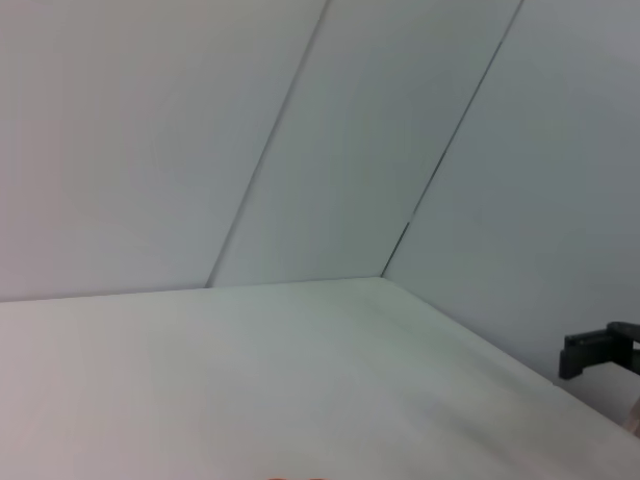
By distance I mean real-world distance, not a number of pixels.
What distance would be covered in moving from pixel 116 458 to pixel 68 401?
5.5 centimetres

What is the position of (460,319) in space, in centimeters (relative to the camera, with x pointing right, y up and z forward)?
(20.1, -11.3, 91.3)

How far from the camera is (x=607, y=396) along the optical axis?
814mm

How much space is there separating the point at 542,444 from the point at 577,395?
0.22 metres

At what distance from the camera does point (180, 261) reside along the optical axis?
60.4 cm

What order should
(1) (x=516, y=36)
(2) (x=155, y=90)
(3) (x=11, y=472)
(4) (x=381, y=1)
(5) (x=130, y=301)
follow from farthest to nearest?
(1) (x=516, y=36), (4) (x=381, y=1), (5) (x=130, y=301), (2) (x=155, y=90), (3) (x=11, y=472)

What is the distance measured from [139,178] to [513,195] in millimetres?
550

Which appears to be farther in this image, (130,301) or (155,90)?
(130,301)

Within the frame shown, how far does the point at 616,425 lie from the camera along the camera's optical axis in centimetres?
79.1

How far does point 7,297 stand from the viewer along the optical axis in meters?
0.48

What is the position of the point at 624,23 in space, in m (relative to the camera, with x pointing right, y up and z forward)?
(0.385, 0.274, 0.813)

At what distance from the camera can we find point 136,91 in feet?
1.56

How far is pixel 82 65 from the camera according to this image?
1.422ft

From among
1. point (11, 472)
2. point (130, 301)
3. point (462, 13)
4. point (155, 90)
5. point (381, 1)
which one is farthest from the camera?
point (462, 13)

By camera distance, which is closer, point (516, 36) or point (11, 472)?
point (11, 472)

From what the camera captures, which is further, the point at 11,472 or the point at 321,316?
the point at 321,316

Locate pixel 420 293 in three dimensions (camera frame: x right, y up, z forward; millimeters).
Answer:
(151, -79, 948)

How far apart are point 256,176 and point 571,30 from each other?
1.642ft

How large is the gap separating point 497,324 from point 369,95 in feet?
1.24

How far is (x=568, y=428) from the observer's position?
0.71 m

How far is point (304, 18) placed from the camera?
0.58 meters

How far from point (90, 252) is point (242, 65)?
203mm

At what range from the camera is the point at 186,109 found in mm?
521
